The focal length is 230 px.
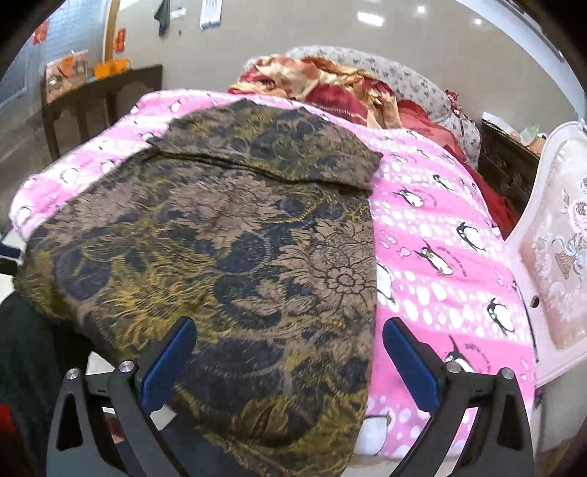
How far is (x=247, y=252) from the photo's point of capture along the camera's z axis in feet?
0.645

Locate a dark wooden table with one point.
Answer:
[99,99]

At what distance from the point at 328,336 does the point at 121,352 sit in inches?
5.78

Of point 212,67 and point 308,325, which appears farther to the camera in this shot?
point 212,67

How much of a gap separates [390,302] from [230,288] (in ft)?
0.448

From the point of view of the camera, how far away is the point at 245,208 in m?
0.247

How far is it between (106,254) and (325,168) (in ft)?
0.976

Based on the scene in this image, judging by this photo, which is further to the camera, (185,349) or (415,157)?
(415,157)

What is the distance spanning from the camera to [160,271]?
160mm

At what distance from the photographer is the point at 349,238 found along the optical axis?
22.0cm

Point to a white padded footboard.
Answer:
(558, 257)

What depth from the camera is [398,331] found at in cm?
8.7

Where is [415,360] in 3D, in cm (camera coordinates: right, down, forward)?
(4.8, 4.2, 7.0)

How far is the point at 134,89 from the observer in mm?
1102

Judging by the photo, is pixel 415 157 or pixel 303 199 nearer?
pixel 303 199

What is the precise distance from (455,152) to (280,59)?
0.843 m

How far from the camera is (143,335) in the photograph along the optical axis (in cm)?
11.9

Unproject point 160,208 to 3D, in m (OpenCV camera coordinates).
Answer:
(-0.150, -0.051, 0.224)

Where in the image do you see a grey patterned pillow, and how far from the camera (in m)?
[404, 81], 0.745 m

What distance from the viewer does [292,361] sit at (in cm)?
13.2

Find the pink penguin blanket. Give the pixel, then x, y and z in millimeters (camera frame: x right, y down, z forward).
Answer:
(440,257), at (188, 6, 236)
